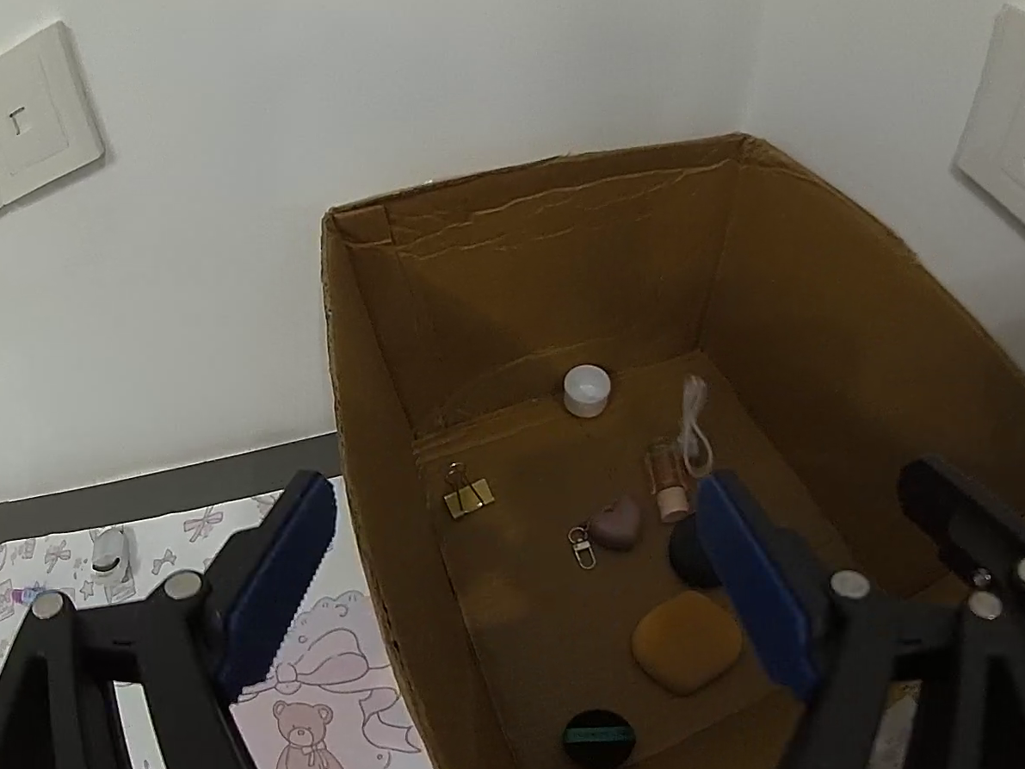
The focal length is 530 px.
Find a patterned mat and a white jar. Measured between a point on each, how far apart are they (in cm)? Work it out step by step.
Patterned mat: at (333, 710), depth ≈ 27.2 cm
White jar: at (587, 389), depth ≈ 40.1 cm
Difference in the image plane ≈ 27.5 cm
Depth difference = 40.1 − 27.2 = 12.9 cm
Total distance = √(difference in the image plane² + depth difference²) = √(27.5² + 12.9²) = 30.4 cm
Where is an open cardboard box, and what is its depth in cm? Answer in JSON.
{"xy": [849, 323], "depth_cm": 27.4}
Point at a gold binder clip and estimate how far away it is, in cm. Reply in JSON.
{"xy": [468, 495], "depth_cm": 36.7}
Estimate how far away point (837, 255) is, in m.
0.270
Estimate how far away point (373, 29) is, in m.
0.231
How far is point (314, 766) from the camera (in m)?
0.241
